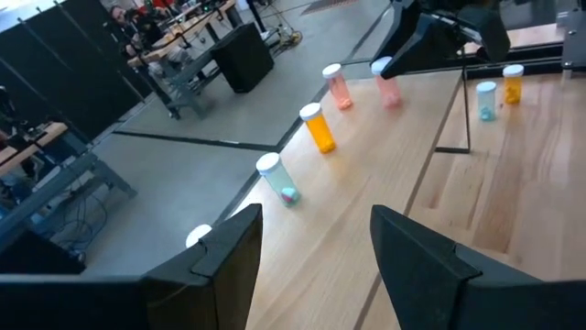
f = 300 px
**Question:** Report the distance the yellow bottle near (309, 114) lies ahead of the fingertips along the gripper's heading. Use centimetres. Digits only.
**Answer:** 24.5

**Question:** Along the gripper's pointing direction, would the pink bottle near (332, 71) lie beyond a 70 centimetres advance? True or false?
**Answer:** False.

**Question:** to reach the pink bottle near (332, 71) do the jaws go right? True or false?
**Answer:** True.

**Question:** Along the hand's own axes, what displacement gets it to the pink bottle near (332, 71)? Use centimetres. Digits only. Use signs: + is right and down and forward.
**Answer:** (4.0, -4.0, 32.5)

